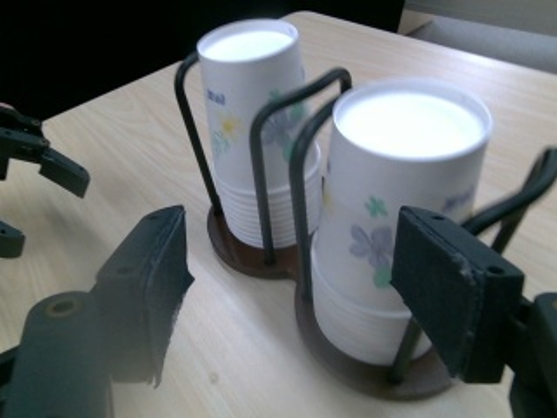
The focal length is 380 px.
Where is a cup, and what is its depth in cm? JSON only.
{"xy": [413, 124], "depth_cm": 13.4}
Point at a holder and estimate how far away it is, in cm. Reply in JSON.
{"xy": [413, 378], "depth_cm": 19.2}
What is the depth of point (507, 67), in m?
0.417
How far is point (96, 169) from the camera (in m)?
0.381
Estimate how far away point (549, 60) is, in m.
1.551
